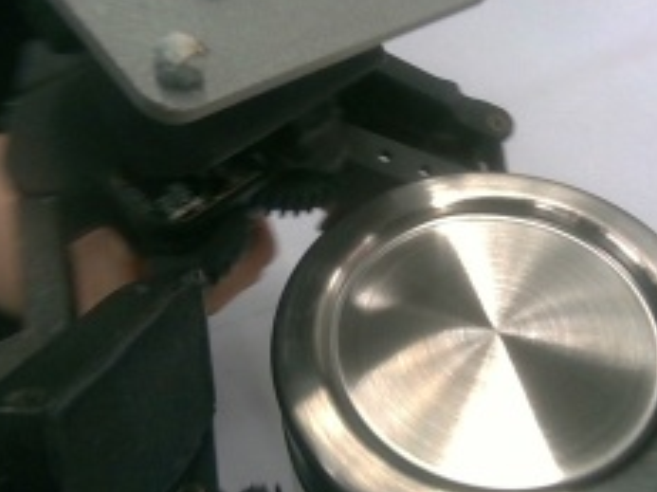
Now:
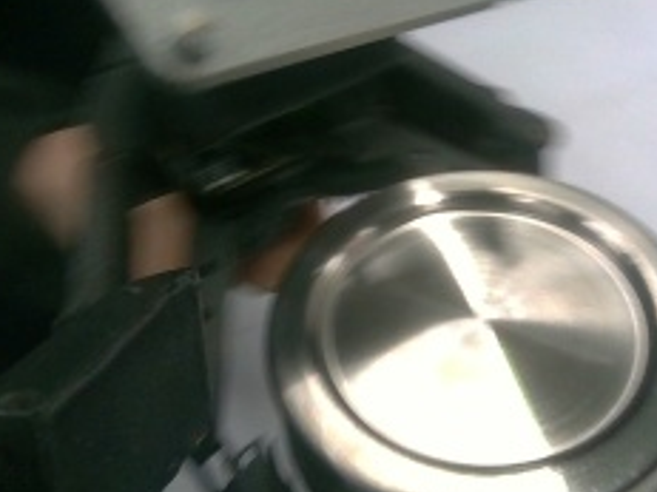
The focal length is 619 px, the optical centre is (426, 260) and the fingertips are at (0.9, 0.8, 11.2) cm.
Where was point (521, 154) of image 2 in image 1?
[483, 149]
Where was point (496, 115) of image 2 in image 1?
[461, 110]
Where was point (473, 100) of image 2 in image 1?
[438, 97]
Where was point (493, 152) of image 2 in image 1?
[452, 148]
